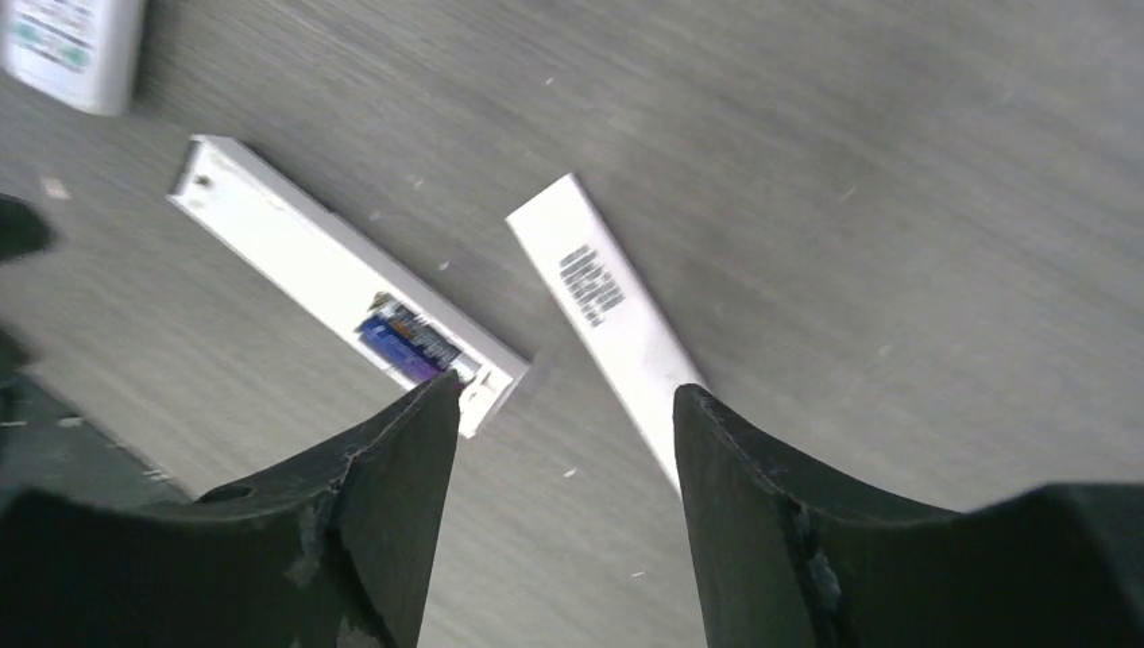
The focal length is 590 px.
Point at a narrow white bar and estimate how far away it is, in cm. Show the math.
Location: (561, 232)
Edges: (590, 352), (658, 310)
Span in the image = sqrt((658 - 590)^2 + (352 - 310)^2) = 80 px
True span ≈ 2.9 cm
Depth = focal length * true span / span in the image = 590 * 2.9 / 80 = 21.4 cm
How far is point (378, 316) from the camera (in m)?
0.213
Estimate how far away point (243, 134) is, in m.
0.236
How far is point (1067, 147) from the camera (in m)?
0.170
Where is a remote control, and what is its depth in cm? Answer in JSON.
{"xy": [69, 37], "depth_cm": 22.1}
